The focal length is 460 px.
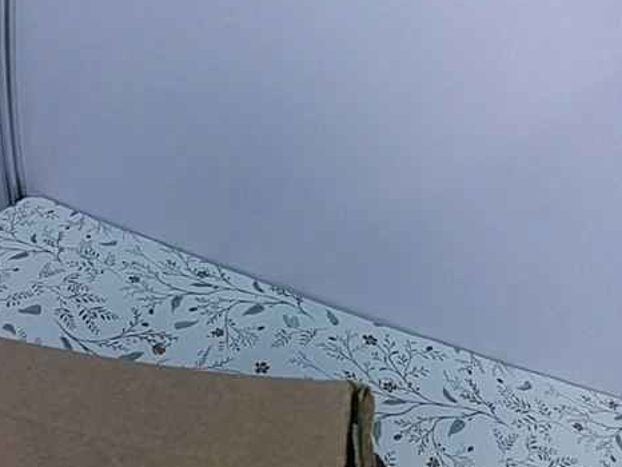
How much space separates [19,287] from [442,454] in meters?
0.545

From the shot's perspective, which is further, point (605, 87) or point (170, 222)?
point (170, 222)

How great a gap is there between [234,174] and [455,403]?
0.384m

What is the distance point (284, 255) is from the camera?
0.586 metres

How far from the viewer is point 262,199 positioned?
0.558 m

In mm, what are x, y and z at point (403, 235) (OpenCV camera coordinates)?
(108, 2, 522)

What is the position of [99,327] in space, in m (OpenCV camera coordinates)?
(-0.246, 0.109, 0.483)

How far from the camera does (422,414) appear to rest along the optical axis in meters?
0.468

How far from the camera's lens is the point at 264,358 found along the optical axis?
1.636ft

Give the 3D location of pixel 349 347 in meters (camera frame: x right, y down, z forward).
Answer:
(0.046, 0.138, 0.538)

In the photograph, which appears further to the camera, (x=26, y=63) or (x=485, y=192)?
(x=26, y=63)

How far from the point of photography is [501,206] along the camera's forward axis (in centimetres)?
46.8

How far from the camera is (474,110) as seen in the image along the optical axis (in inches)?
16.97

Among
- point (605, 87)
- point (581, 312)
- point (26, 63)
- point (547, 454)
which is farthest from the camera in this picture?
point (26, 63)

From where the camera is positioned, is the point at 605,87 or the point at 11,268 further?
the point at 11,268

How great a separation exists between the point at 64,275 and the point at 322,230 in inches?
13.58

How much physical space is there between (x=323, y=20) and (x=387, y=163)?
0.168 meters

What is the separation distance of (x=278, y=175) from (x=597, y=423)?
525 millimetres

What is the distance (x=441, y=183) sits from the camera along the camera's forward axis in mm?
480

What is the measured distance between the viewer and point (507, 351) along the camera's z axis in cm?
55.0

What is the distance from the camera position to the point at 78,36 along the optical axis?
20.64 inches

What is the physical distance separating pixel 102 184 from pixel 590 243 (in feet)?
2.167

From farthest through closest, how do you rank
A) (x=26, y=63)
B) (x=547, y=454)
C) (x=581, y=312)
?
1. (x=26, y=63)
2. (x=581, y=312)
3. (x=547, y=454)
